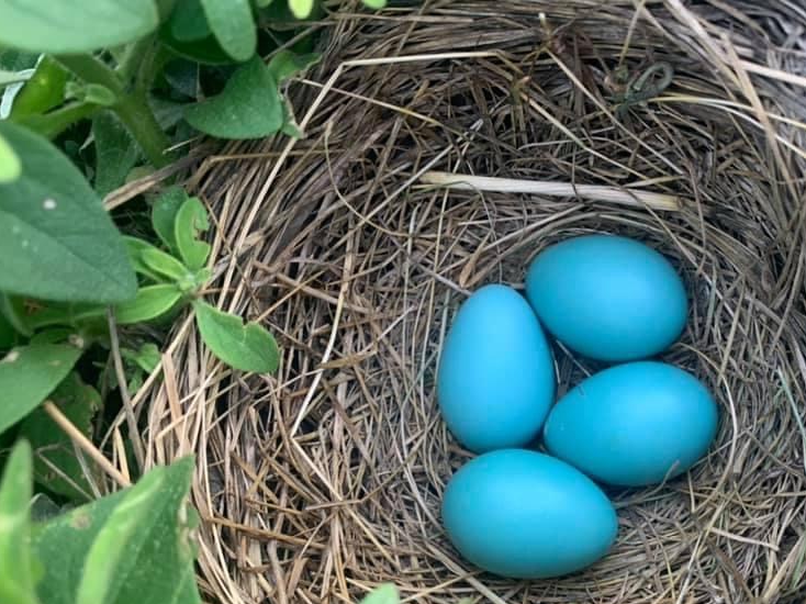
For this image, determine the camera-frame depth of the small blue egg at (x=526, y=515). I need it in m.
around 0.266 meters
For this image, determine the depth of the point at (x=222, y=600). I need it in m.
around 0.241 meters
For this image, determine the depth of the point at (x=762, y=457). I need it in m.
around 0.277 meters
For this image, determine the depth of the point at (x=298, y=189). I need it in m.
around 0.266 meters
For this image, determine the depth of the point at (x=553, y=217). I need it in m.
around 0.295 meters
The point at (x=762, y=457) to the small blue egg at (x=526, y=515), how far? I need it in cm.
around 4.6 centimeters
